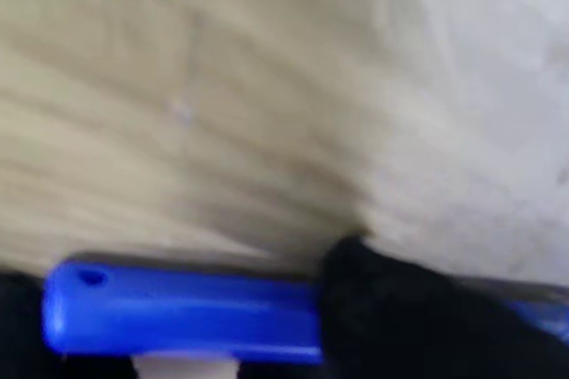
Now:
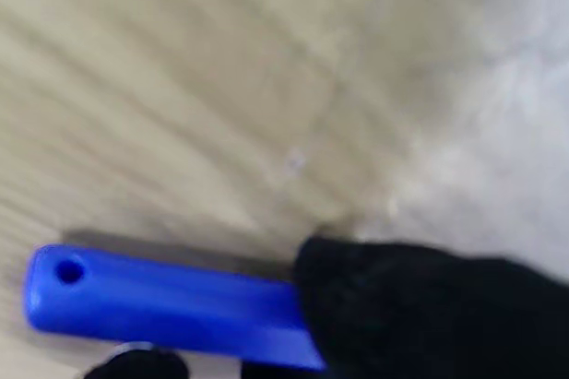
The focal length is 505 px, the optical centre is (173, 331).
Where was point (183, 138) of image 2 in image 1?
[50, 115]
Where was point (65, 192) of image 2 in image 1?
out of view
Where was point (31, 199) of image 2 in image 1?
out of view
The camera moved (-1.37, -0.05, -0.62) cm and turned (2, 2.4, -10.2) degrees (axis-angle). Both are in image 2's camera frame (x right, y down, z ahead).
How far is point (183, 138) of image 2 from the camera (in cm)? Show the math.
Same point in image 1: (50, 115)
Lens distortion: small
With the camera's turn undone = (50, 115) rotated by (-2, -2.4, 10.2) degrees = (68, 114)
Disparity in x = 68 - 183 = -115 px
Pixels from centre = 68 - 173 = -105 px
Depth = (focal length * move right - pixels from centre * move ahead) / disparity = (505 * (-1.37) - (-105) * (-0.62)) / (-115) = (-691.85 - 65.1) / (-115) = -756.95 / (-115) = 6.6 cm
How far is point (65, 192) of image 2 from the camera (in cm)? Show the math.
Same point in image 1: out of view, so can't triangulate
Depth ~ 7.6 cm
